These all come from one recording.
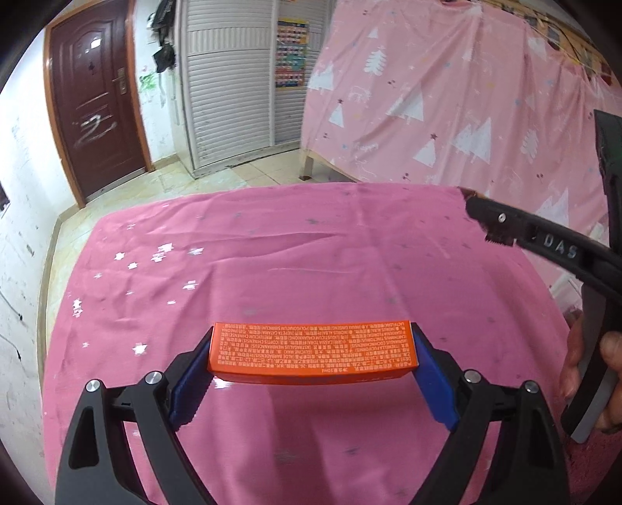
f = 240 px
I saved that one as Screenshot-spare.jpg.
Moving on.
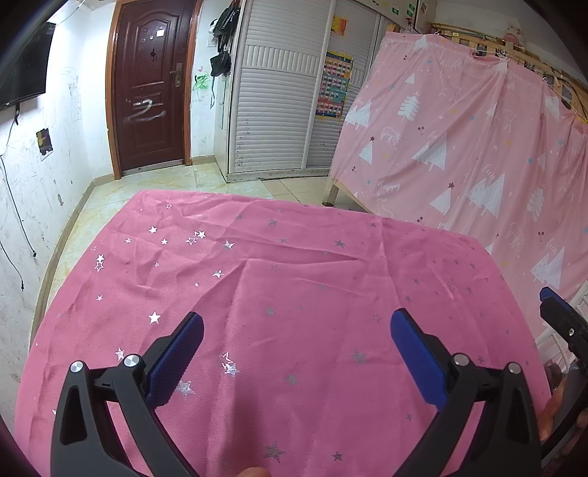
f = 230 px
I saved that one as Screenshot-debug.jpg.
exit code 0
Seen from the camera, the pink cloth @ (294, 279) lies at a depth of 196mm.
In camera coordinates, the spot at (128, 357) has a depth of 62mm.
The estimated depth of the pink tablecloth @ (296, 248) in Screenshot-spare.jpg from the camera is 212mm.
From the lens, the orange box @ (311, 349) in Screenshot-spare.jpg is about 94mm away.
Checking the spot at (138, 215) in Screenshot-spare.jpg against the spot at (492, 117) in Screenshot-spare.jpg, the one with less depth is the spot at (138, 215) in Screenshot-spare.jpg.
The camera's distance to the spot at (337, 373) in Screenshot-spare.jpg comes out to 87mm.
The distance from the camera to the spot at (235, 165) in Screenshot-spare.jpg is 1855mm.
